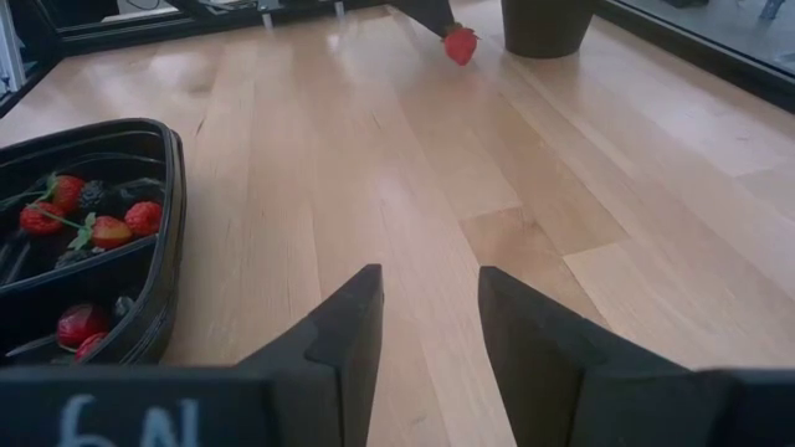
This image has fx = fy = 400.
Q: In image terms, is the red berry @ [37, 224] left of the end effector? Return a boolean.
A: true
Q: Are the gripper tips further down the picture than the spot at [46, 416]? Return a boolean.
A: false
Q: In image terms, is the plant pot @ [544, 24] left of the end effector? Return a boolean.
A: false
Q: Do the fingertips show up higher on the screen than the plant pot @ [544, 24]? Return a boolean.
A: false
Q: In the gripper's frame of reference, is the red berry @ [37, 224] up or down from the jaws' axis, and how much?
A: 0.041 m down
